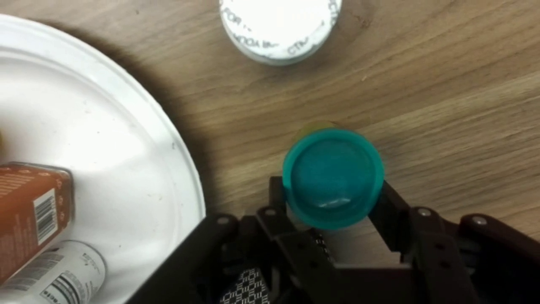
Input: How wide does the teal lid measure (cm)? Digits only.
Output: 5.0
Input: Looking at this photo, what's the depth of the teal lid (cm)? Digits only.
Output: 16.3
